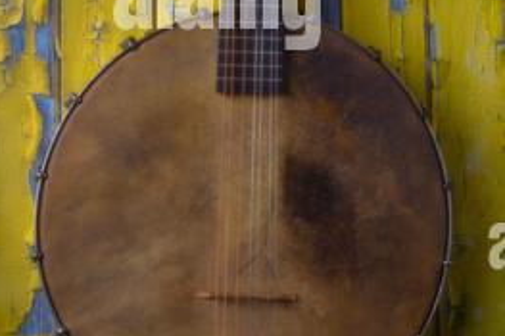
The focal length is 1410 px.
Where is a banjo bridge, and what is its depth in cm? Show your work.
Location: (248, 298)
Edges: (196, 296), (298, 300)
Size in the image = sqrt((298 - 196)**2 + (300 - 296)**2) = 102 px
Physical size ~ 6.1 cm
Depth = focal length * physical size / size in the image = 1410 * 6.1 / 102 = 84.3 cm
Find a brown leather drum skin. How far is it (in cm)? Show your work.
Location: (242, 225)
Edges: (39, 221), (446, 233)
Size in the image = sqrt((446 - 39)**2 + (233 - 221)**2) = 407 px
Physical size ~ 24.4 cm
Depth = focal length * physical size / size in the image = 1410 * 24.4 / 407 = 84.5 cm
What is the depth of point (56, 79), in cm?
91.9
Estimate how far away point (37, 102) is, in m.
0.916
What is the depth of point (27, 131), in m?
0.914
